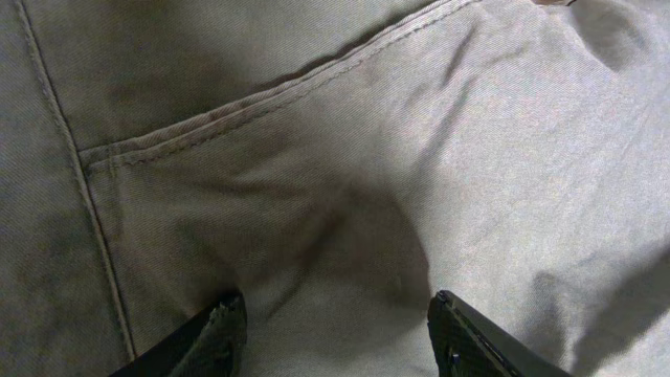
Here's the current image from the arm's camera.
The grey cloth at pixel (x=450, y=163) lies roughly 0.069 m from the fingertips.
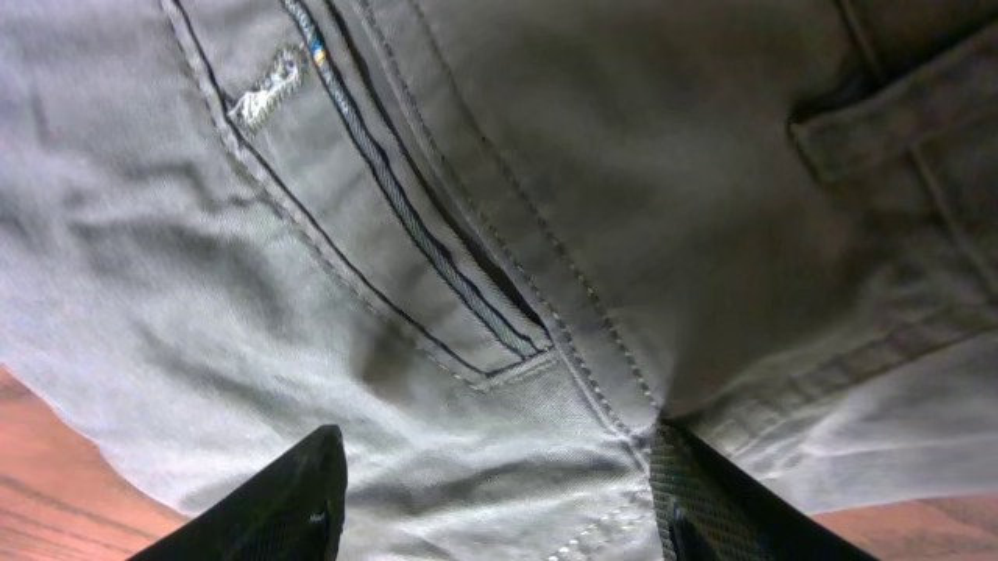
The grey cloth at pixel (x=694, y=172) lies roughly 0.064 m from the fingertips.
